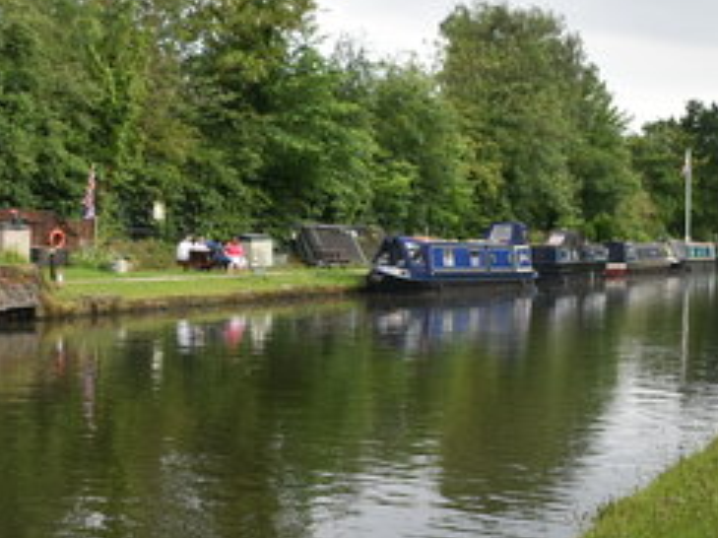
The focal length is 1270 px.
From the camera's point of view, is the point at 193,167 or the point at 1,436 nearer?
the point at 1,436

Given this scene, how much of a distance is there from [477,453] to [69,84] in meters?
30.7

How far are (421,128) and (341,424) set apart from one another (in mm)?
44974

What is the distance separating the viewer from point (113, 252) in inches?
1615

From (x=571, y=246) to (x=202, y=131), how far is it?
22.2 metres

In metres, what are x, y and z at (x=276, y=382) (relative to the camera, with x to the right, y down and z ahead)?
(-1.32, 1.82, 20.36)

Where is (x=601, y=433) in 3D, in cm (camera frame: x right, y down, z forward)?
(304, 206, 1586)

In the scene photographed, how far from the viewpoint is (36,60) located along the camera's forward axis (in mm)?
40486

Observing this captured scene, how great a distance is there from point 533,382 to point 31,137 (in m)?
23.7

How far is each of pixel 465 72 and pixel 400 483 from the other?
60.8m

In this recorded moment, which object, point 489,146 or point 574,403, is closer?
point 574,403

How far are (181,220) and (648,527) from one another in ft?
128

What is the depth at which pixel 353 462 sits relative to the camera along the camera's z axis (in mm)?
13767

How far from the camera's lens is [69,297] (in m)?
31.9

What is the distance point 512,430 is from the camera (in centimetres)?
1605

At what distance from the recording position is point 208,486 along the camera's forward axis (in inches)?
491

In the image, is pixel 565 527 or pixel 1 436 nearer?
pixel 565 527

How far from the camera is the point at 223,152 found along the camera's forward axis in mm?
47951

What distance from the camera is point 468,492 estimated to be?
12.3 m

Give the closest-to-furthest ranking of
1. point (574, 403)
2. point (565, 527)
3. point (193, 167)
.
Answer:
1. point (565, 527)
2. point (574, 403)
3. point (193, 167)

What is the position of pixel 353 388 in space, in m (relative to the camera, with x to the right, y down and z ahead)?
(-0.09, 1.87, 19.86)

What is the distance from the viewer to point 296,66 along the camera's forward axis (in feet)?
169

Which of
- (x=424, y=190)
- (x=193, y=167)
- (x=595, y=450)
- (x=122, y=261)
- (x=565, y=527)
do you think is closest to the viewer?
(x=565, y=527)
